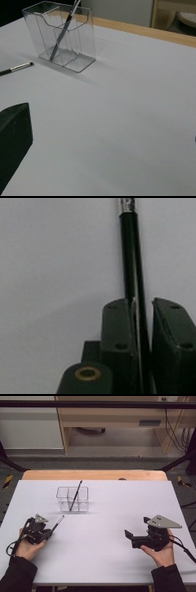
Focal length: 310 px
Tell me the distance from the viewpoint to pixel (173, 383). Give it in inches. 2.9 inches
The thin black brush located at (129, 244) — depth in inches? 4.9 inches
How far do you reckon the thin black brush located at (129, 244) is from pixel (171, 241) in inches? 0.7 inches
What depth does the camera see pixel (165, 259) at in inches? 4.8 inches
In this picture, how far from the camera is pixel (9, 275) in inches? 4.9 inches
Let me know the depth of pixel (158, 266). Give it in inches. 4.8 inches
How far from the camera would you say pixel (171, 241) is in inches? 4.9 inches
